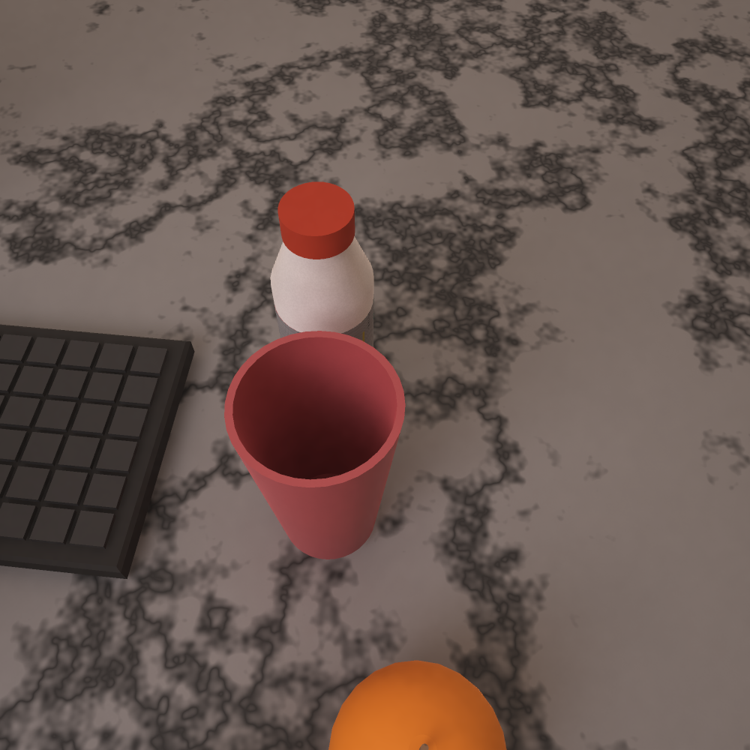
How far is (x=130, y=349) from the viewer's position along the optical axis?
37.5 centimetres

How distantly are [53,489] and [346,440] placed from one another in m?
0.14

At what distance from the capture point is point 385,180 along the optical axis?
1.551 feet

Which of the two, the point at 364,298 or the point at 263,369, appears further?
the point at 364,298

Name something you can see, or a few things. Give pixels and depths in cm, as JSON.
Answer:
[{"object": "cup", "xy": [317, 434], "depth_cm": 32.1}]

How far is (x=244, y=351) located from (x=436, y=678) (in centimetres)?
21.3

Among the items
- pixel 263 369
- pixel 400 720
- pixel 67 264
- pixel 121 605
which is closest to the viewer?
pixel 400 720

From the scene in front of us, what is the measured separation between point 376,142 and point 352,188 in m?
0.05

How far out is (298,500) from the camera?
0.25 metres

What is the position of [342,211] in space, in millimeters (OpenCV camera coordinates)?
(-13, -64, 269)

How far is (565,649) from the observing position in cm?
30.9

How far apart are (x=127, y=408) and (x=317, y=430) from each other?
4.25 inches

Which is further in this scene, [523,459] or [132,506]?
[523,459]

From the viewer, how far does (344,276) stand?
0.28m

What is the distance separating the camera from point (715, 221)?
45.4 cm

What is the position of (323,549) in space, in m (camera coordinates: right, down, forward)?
(-0.023, 0.079, 0.312)

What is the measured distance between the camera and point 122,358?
0.37 meters

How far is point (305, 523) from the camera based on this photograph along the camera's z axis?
0.903 ft
